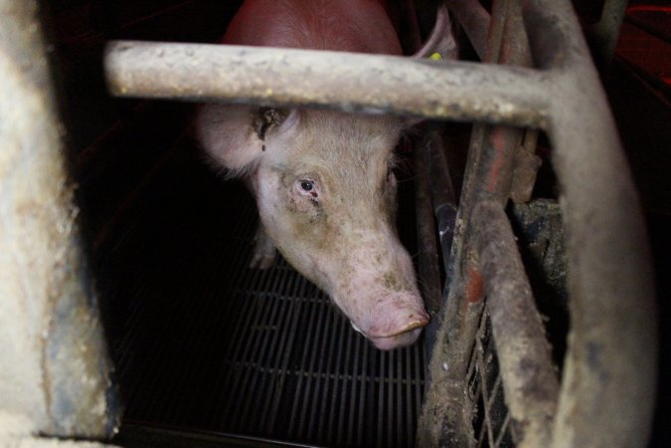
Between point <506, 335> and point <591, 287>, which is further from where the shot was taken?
point <506, 335>
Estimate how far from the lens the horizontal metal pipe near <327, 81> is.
around 59.6 centimetres
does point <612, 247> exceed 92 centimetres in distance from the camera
no
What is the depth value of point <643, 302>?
around 55.3 centimetres
